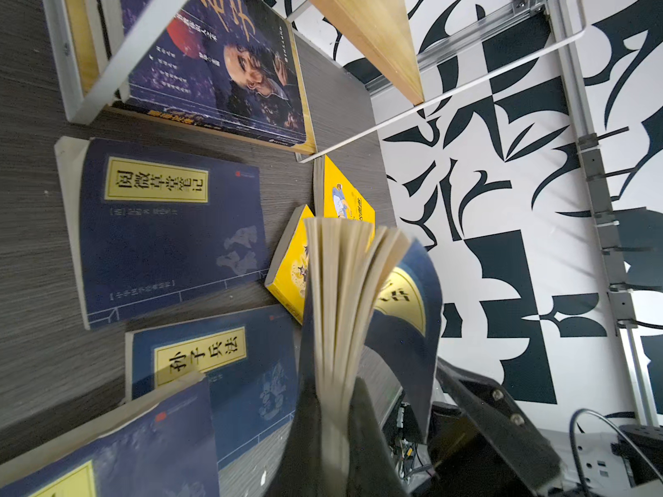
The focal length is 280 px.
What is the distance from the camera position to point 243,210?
32.4 centimetres

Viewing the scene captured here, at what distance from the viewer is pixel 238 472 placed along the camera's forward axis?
0.943 feet

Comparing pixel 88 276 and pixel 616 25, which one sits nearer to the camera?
pixel 88 276

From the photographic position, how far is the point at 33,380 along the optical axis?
0.594 feet

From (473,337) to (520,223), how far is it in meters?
0.318

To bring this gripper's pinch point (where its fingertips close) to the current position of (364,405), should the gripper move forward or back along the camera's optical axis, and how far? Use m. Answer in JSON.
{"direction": "back", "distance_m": 0.020}

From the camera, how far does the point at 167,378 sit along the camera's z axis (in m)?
0.236

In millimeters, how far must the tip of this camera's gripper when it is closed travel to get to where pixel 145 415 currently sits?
181

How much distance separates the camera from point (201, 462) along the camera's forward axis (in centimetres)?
23.7

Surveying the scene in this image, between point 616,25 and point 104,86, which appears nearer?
point 104,86

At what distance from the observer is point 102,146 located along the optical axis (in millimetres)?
186

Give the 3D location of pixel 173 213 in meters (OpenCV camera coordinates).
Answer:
(-0.144, -0.030, 0.251)

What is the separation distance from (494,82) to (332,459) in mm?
862

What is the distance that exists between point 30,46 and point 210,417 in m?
0.300

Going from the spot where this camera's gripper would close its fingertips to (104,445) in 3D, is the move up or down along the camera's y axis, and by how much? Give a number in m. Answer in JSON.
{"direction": "down", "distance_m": 0.071}

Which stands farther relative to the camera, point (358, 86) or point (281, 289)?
point (358, 86)

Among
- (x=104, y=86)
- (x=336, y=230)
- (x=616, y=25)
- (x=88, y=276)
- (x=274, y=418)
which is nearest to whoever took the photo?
(x=336, y=230)

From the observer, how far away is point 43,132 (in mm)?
198

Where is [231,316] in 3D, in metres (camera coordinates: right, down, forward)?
(-0.105, 0.066, 0.294)

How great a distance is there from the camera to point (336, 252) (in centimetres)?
8.3

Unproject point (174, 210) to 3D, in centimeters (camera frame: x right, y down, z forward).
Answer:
(-14.3, -3.3, 25.3)

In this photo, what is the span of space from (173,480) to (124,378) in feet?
0.267

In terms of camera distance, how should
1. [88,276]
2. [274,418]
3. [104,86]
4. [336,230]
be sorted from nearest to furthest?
[336,230]
[104,86]
[88,276]
[274,418]

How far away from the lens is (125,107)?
204 millimetres

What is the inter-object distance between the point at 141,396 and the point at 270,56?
0.340 m

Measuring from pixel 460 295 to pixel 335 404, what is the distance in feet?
2.654

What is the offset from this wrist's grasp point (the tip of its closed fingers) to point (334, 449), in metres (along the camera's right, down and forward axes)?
(0.001, -0.004, -0.030)
